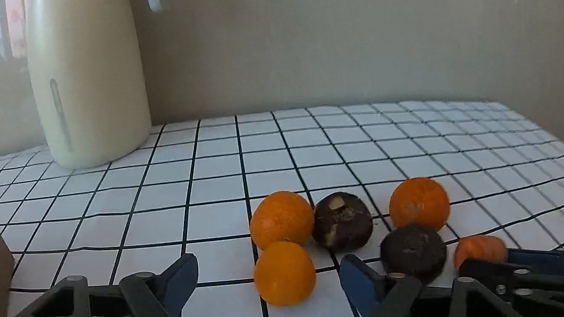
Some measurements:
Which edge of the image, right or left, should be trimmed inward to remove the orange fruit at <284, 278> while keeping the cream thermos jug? right
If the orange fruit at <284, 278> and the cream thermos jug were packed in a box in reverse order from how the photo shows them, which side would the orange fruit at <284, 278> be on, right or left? left
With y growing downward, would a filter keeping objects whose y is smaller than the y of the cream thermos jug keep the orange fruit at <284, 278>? no
